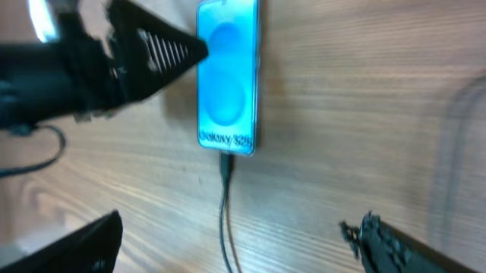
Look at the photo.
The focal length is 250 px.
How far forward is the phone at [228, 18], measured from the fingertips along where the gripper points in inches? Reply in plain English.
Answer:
Along where the gripper points, the separation between its tips and the phone is 7.3 in.
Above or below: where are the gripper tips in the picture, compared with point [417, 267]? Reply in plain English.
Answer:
The gripper tips appear above point [417, 267] in the picture.
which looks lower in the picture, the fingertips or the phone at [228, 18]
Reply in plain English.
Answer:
The fingertips are lower in the picture.
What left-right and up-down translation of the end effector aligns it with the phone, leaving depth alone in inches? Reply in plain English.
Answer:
You point straight at the phone after moving 0.5 in left and 3.0 in up.
